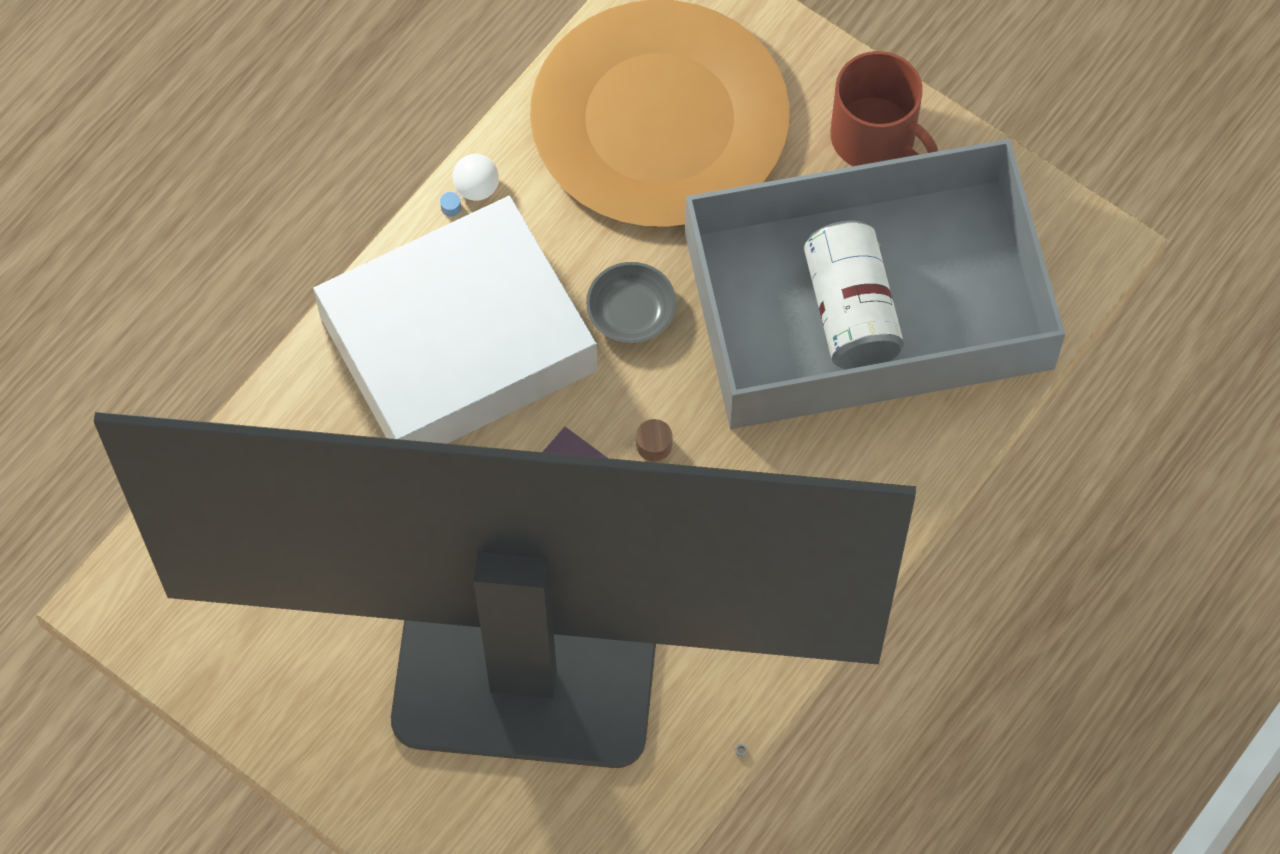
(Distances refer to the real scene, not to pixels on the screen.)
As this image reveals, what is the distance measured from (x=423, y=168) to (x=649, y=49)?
94.3 cm

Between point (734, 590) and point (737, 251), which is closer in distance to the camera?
point (734, 590)

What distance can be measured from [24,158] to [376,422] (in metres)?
1.227

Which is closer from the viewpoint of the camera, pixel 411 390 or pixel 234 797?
pixel 411 390

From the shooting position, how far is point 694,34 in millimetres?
2834

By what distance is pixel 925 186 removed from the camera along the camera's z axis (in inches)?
108.65

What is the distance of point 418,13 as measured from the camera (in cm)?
382.4

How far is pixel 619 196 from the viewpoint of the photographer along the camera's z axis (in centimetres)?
276.4

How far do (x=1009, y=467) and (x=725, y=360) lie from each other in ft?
3.338

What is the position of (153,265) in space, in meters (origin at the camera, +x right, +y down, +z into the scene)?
(-0.598, -0.199, 3.681)

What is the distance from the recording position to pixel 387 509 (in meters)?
2.277

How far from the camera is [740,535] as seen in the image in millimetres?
2254

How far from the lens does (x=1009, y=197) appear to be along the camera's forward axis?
2.742m

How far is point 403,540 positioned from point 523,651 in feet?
0.611

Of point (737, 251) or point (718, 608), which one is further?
point (737, 251)

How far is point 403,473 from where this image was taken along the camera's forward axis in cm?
220.7

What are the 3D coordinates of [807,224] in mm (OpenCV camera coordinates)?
(155, -187, 2762)
